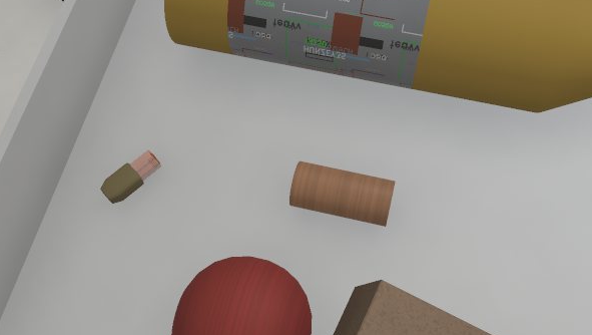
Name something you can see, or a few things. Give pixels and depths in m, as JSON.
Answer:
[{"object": "bottle", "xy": [409, 14], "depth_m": 0.419}, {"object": "cylinder", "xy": [342, 193], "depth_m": 0.431}, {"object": "plug", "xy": [129, 178], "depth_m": 0.454}]

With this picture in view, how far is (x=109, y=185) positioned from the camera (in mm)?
453

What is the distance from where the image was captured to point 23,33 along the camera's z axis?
1.718 feet

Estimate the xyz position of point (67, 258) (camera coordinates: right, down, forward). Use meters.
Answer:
(-0.137, 0.054, 0.447)

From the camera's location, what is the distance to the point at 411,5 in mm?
418

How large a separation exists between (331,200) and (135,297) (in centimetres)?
12.8

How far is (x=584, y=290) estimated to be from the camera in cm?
42.8

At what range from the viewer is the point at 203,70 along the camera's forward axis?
50.2 cm

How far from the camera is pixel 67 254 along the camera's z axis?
44.9cm

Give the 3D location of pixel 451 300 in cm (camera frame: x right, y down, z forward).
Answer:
(8.9, 7.6, 42.9)

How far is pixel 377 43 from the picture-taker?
0.429 meters

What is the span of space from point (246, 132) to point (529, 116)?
0.597ft

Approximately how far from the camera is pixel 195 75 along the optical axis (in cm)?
50.0
